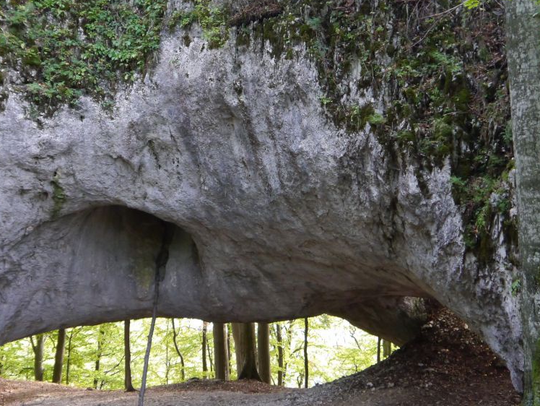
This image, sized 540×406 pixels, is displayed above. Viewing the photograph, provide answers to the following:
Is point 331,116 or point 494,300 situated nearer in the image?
point 494,300

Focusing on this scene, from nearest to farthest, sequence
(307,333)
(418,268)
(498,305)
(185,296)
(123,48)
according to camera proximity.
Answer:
(498,305) → (418,268) → (123,48) → (185,296) → (307,333)

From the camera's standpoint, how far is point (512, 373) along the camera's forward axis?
676 cm

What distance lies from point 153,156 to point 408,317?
6.48 meters

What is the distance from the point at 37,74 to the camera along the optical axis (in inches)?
357

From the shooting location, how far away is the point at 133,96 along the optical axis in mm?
9174

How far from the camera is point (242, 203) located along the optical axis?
934cm

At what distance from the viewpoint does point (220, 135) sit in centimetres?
905

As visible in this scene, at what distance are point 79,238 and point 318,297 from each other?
15.7ft

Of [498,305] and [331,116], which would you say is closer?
[498,305]

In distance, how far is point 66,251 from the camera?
10481mm

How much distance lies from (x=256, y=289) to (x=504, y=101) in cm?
606

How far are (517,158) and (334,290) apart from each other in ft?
21.5

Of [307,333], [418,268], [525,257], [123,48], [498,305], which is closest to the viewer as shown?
[525,257]

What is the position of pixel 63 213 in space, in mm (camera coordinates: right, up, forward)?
(-3494, -179, 9637)

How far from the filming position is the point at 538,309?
492 centimetres

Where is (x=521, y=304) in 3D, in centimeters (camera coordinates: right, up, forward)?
(211, -84, 513)

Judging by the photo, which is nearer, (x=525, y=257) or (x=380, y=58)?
(x=525, y=257)

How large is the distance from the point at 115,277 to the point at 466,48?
7.58 meters

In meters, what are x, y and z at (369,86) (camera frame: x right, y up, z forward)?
(1.37, 1.62, 8.03)

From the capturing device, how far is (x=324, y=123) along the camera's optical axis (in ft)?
27.1

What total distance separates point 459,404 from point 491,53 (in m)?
4.98

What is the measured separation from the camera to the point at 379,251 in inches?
343
